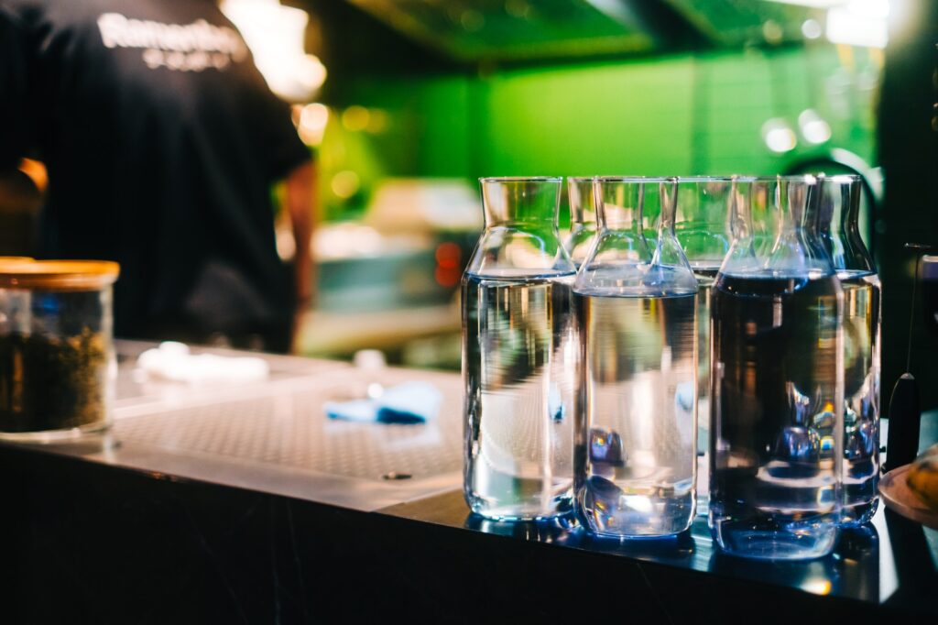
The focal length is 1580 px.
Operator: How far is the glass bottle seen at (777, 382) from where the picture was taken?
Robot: Roughly 111.7 centimeters.
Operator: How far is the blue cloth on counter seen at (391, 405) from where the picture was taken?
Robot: Roughly 159.5 centimeters.
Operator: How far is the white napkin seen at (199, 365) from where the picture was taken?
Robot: Roughly 182.9 centimeters.
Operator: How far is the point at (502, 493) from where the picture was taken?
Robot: Roughly 121.6 centimeters.
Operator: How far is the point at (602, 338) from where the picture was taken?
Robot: Roughly 113.7 centimeters.
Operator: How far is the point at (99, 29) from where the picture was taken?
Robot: Roughly 220.9 centimeters.
